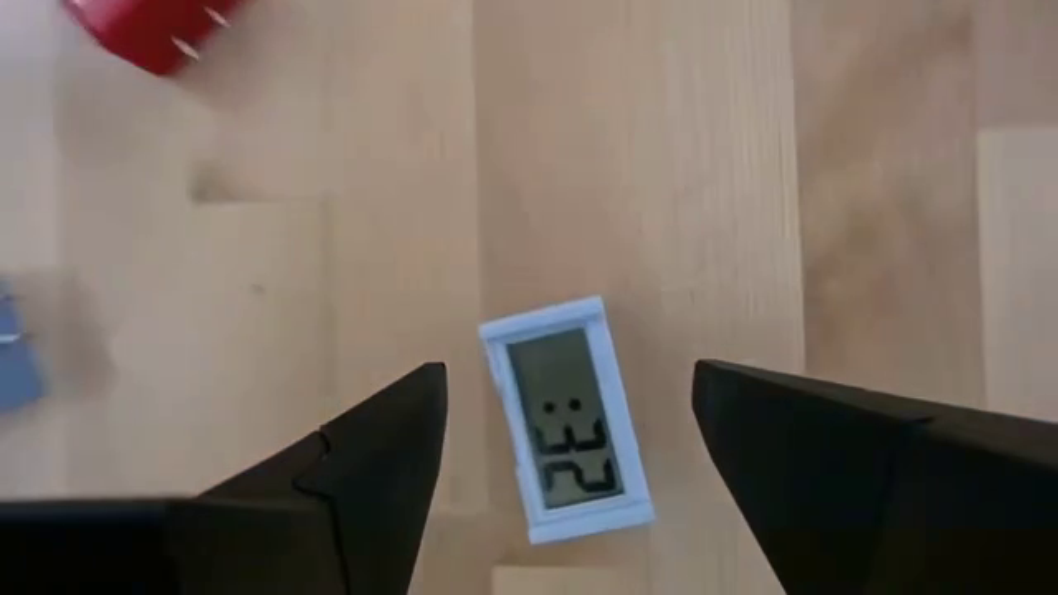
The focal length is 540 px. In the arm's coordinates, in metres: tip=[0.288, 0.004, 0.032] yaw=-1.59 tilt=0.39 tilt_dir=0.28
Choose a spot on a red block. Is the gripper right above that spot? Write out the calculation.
Red block: at (152, 32)
Going straight down, the gripper lands at: (583, 363)
Offset right in the image ~ -0.131 m
Offset up in the image ~ 0.100 m
Image right, in the arm's axes = (cos(yaw), sin(yaw)) = (cos(-1.59), sin(-1.59)) = (-0.019, -1.000)
Image up, in the arm's axes = (-sin(yaw), cos(yaw)) = (1.000, -0.019)
Move = offset right * image right + offset up * image up = -0.131 * (-0.019, -1.000) + 0.100 * (1.000, -0.019) = (0.102, 0.129) m
New position = tip + move = (0.288, 0.004) + (0.102, 0.129) = (0.390, 0.133) m
Length of the move = sqrt(0.102**2 + 0.129**2) = 0.164 m
Lined up (within 0.02 m)? 0.164 >= 0.02, so no
